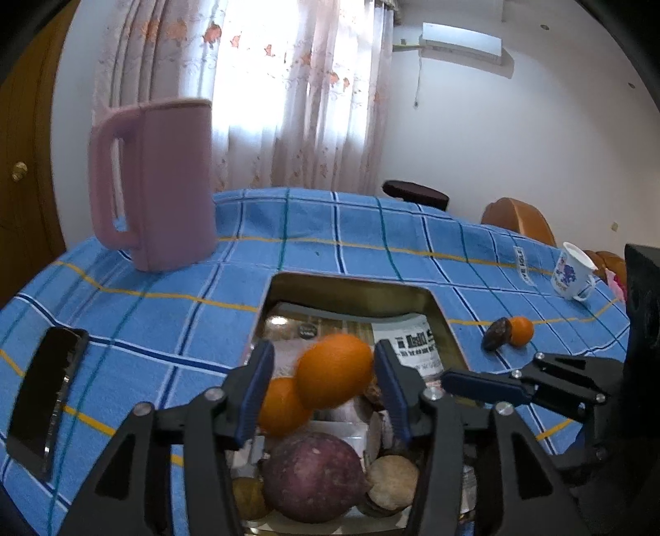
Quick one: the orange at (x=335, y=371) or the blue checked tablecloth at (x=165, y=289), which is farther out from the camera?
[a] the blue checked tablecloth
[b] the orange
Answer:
a
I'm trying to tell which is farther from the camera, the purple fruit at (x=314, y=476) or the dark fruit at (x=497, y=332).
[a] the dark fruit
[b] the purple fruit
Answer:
a
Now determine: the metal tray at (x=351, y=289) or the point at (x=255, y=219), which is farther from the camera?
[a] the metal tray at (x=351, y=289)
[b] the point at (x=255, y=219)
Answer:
b
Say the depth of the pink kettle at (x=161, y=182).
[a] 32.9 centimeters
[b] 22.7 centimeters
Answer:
b
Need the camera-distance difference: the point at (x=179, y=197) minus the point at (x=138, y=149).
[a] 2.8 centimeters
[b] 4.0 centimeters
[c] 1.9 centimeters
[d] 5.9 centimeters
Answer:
d
